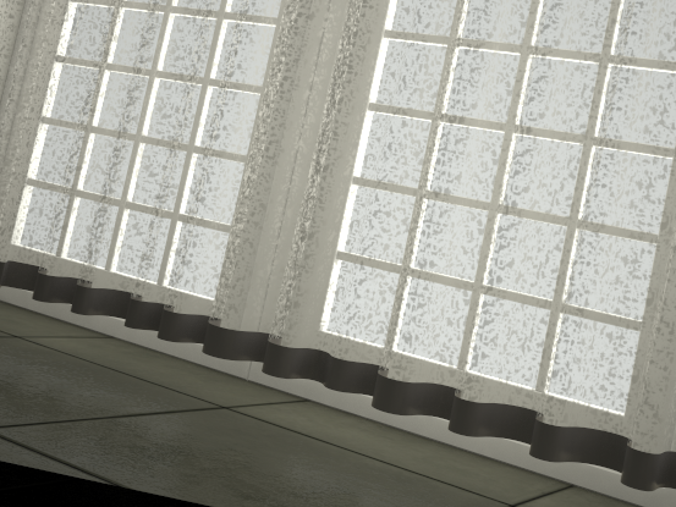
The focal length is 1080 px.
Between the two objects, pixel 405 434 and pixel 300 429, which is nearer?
pixel 300 429

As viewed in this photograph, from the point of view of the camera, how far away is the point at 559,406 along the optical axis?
68.7 inches

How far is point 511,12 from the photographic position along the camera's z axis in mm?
1904

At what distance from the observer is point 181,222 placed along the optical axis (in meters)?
2.27

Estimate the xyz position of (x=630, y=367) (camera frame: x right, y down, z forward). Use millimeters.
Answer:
(482, 187, 1783)

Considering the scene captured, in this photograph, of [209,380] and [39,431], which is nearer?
[39,431]

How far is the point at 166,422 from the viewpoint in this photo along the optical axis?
1.94m

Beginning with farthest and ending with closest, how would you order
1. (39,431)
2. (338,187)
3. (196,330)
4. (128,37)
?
1. (128,37)
2. (196,330)
3. (338,187)
4. (39,431)

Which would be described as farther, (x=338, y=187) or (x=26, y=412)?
(x=338, y=187)

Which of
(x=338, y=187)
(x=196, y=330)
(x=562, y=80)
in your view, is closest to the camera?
(x=562, y=80)

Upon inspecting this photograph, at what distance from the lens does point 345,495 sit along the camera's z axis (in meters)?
1.69

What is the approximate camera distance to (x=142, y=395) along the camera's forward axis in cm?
212

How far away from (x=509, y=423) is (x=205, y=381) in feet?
2.52

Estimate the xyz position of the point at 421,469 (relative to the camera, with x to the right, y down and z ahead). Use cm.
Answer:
(15, 38, 196)

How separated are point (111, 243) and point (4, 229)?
1.14ft

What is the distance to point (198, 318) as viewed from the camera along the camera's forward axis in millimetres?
2223

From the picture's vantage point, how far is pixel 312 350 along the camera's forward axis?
207 cm

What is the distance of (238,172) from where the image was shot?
221cm

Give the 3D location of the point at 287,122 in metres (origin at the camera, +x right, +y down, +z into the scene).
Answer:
(-0.10, -0.25, 2.08)

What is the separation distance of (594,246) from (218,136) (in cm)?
81

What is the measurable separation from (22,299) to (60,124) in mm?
618

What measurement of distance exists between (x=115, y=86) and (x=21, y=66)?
0.27 meters

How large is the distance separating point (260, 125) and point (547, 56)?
597mm
